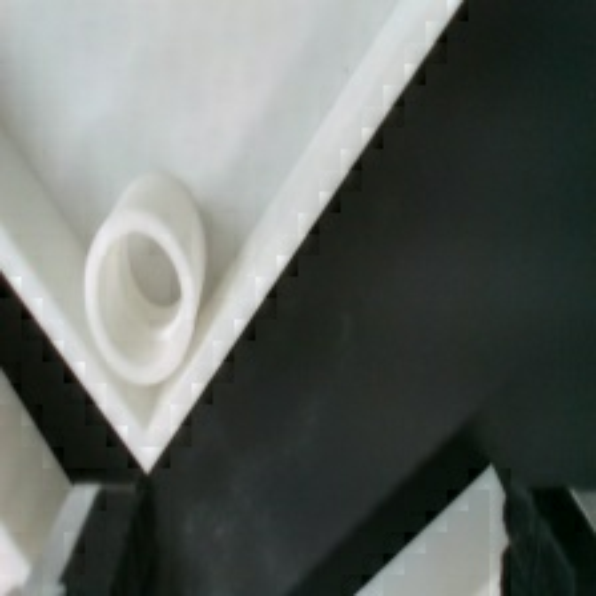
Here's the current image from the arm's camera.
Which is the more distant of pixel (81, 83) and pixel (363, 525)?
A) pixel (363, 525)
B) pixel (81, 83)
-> A
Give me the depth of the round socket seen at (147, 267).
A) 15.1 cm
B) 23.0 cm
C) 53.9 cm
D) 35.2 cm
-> A
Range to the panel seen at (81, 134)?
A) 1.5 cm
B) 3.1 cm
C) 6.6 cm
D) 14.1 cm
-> D
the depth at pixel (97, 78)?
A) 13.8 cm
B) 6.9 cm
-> A
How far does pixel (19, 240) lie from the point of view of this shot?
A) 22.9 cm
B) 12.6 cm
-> B
